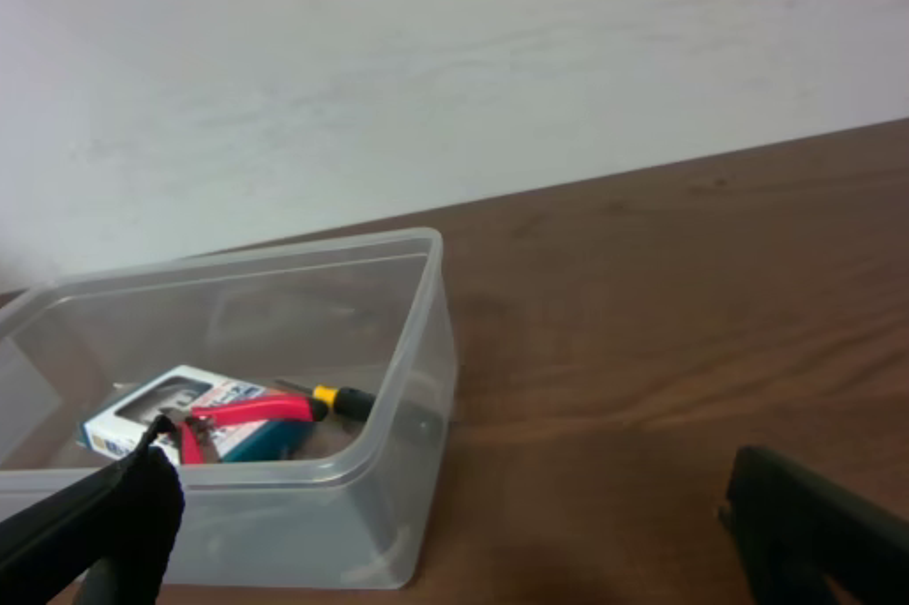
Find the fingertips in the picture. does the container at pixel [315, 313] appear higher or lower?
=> Higher.
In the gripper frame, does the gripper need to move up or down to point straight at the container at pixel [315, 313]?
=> down
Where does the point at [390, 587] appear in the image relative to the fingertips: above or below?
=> Below.
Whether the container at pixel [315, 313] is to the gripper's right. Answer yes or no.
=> No.
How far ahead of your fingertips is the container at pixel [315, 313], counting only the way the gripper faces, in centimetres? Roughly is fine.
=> 28
